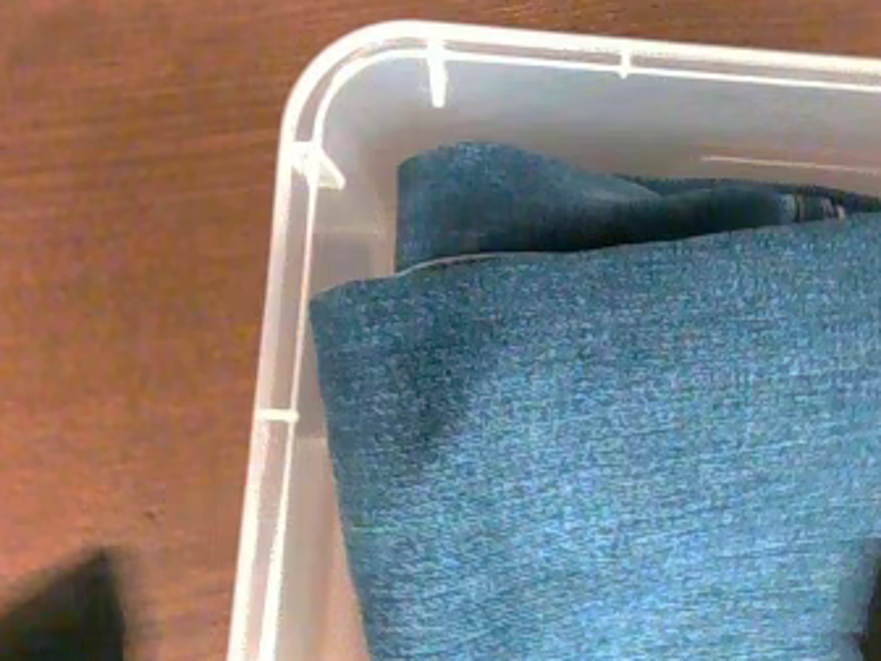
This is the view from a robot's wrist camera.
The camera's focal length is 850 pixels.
Input: If someone blew on the blue cloth at (643, 418) from the side facing away from the middle of the photo, which way would it drift in the image, left or right?
Output: Left
Input: Relative to the blue cloth at (643, 418), is the camera's pointing error a leftward one?
Output: Yes
